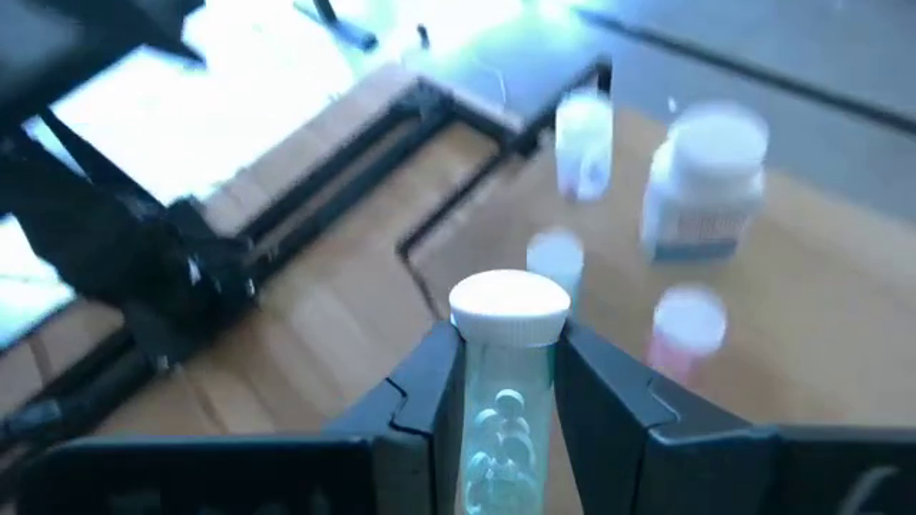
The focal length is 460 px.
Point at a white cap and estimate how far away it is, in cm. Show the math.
Location: (510, 305)
Edge pixels: (451, 307), (568, 307)
Size in the image = 568 - 451 = 117 px
Actual size ~ 2.5 cm
Depth = focal length * actual size / size in the image = 460 * 2.5 / 117 = 9.8 cm
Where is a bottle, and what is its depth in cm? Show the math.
Location: (704, 188)
Edge pixels: (651, 177), (763, 190)
Size in the image = sqrt((763 - 651)**2 + (190 - 177)**2) = 113 px
Actual size ~ 5.0 cm
Depth = focal length * actual size / size in the image = 460 * 5.0 / 113 = 20.4 cm
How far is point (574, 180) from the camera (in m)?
0.286
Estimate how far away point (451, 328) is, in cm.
9.8
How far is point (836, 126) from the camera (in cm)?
144.2
